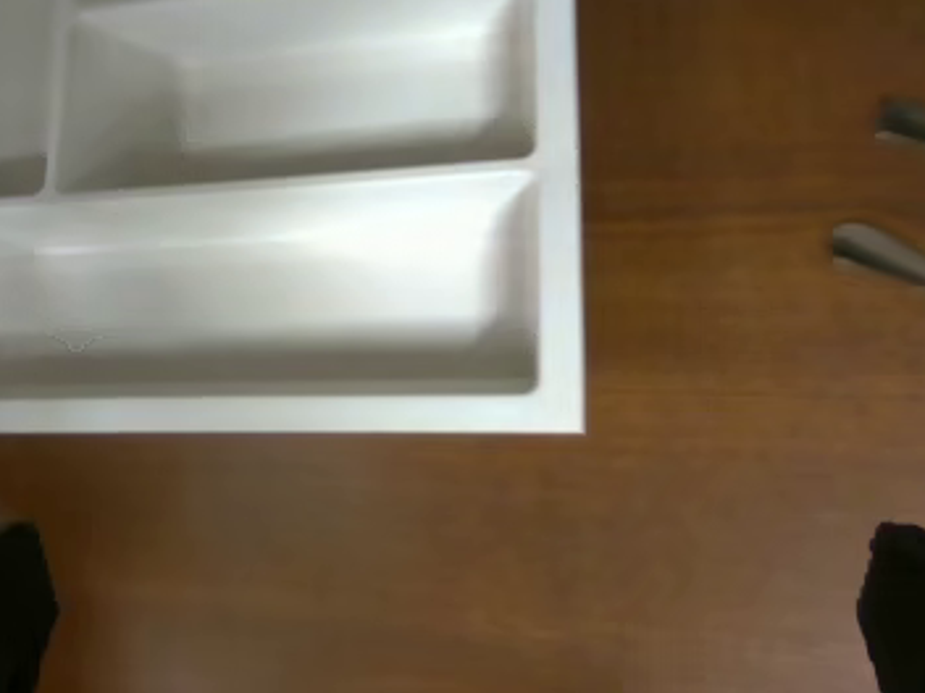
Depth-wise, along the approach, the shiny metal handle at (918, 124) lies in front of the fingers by 302 mm.
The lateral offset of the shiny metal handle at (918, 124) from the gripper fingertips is 211 mm right.
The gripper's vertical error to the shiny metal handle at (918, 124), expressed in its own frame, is 36 mm down.
